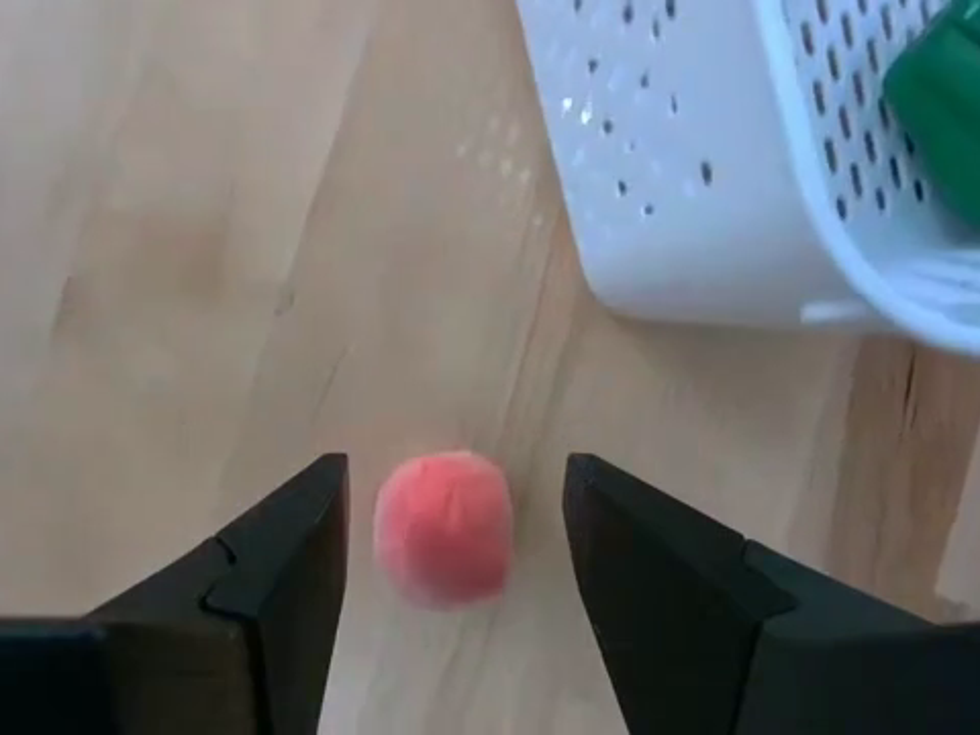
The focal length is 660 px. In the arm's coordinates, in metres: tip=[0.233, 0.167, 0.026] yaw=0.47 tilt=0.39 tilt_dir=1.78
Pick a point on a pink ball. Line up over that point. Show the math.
Pink ball: pixel (446, 525)
Where the gripper would land: (443, 469)
Error right in the picture ≈ 0.000 m
Error up in the picture ≈ -0.011 m
Picture right, in the arm's axes = (cos(yaw), sin(yaw)) = (cos(0.47), sin(0.47)) = (0.892, 0.453)
Picture up, in the arm's axes = (-sin(yaw), cos(yaw)) = (-0.453, 0.892)
Move = error right × picture right + error up × picture up = 0.000 × (0.892, 0.453) + (-0.011) × (-0.453, 0.892) = (0.005, -0.010) m
Target = tip + move = (0.233, 0.167) + (0.005, -0.010) = (0.238, 0.157) m
Length of the move = √(0.005² + (-0.010)²) = 0.011 m
Already lined up (within 0.02 m)? 0.011 < 0.02, so yes
